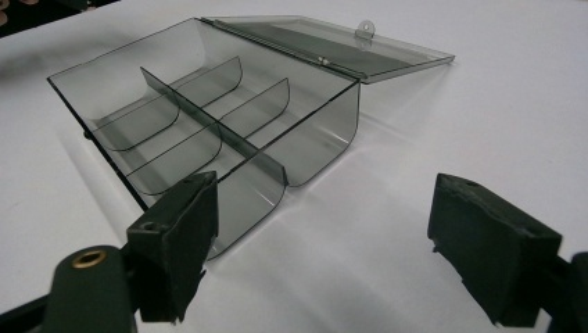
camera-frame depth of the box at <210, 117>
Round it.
I'd estimate 19 centimetres.
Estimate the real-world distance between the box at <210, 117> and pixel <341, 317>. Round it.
Roughly 14 centimetres in a straight line.
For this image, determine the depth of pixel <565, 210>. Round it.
Its depth is about 14 centimetres.
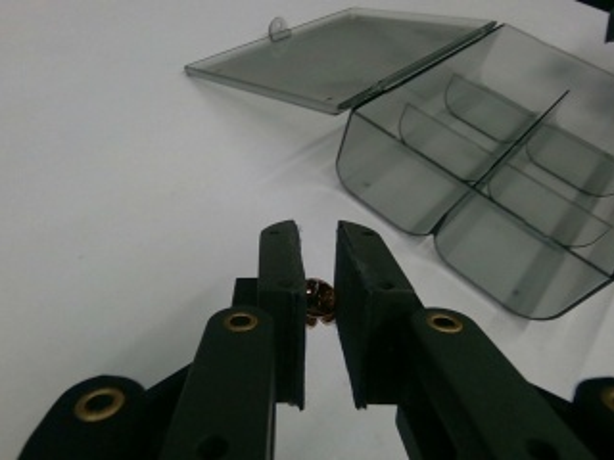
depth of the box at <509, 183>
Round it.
I'd estimate 25 centimetres.
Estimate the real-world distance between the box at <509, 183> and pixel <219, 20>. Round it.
Roughly 24 centimetres in a straight line.
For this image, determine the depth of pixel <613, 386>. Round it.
Its depth is about 6 centimetres.
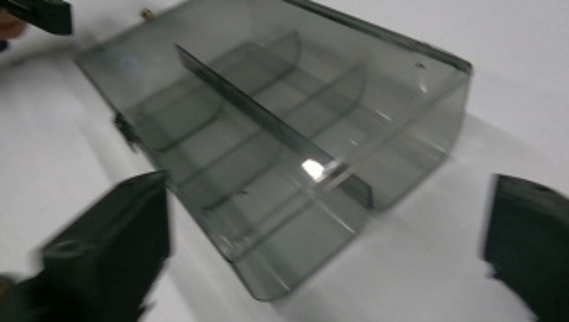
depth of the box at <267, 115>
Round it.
I'd estimate 20 centimetres.
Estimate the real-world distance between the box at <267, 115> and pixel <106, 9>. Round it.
Roughly 30 centimetres in a straight line.
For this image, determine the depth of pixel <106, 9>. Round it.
Its depth is about 40 centimetres.
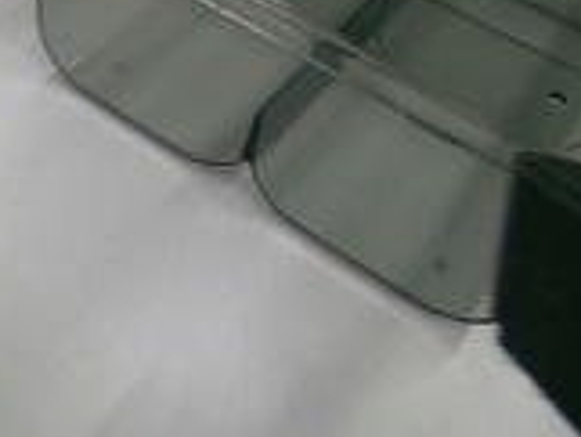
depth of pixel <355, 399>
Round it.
I'd estimate 16 centimetres.
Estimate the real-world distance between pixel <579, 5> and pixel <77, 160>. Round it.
Roughly 16 centimetres in a straight line.
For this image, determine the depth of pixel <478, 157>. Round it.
Its depth is about 14 centimetres.
